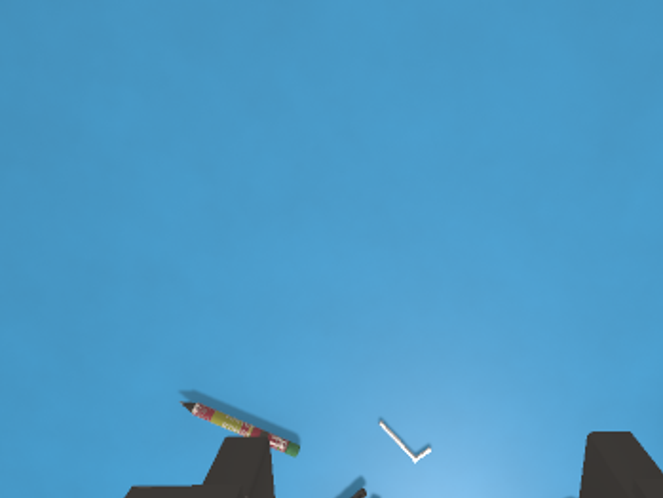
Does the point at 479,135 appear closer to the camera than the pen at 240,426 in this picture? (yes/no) Yes
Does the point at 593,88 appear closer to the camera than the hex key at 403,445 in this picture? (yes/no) Yes
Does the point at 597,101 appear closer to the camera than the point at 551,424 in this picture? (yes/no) Yes
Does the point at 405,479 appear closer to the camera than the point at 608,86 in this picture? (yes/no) No
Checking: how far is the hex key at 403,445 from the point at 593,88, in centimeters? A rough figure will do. Approximately 33 centimetres
